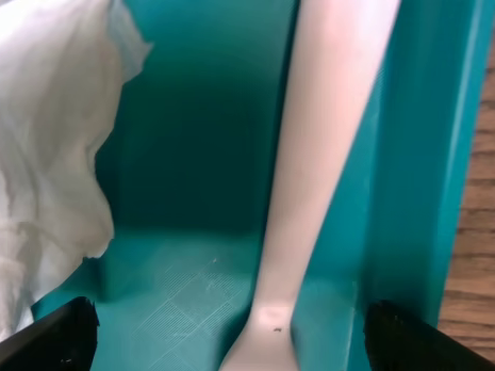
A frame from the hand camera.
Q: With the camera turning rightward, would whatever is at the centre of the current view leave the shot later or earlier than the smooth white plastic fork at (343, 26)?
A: earlier
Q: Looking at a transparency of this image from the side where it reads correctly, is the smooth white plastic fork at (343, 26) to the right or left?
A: right
